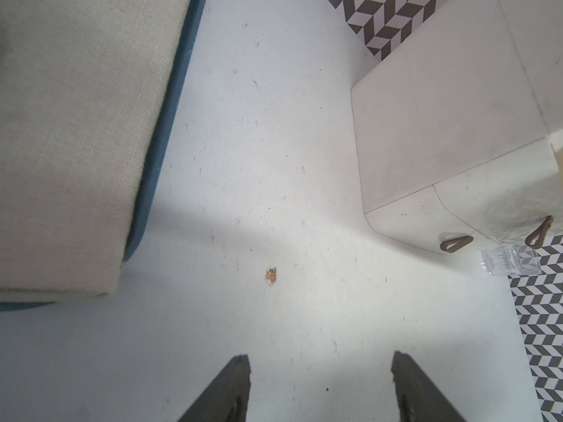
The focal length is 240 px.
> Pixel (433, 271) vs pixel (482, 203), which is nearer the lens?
pixel (482, 203)
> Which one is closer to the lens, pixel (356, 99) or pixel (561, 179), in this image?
pixel (561, 179)
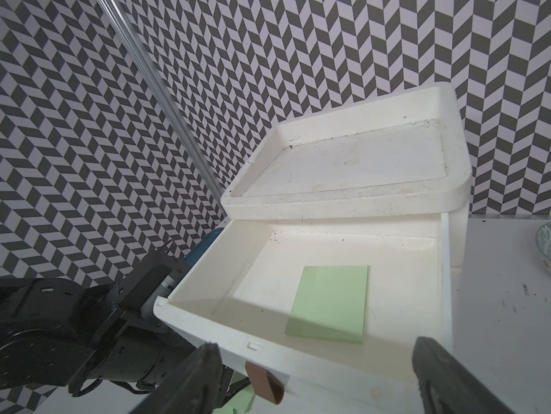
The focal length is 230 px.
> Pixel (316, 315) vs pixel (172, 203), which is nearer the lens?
pixel (316, 315)
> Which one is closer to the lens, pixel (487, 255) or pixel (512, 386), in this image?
pixel (512, 386)
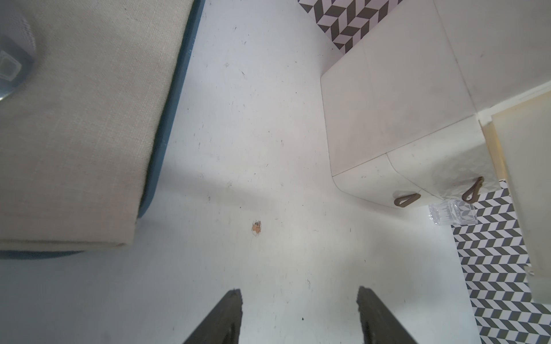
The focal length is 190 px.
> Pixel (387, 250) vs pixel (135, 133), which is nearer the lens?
pixel (135, 133)
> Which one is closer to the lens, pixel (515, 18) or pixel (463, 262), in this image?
pixel (515, 18)
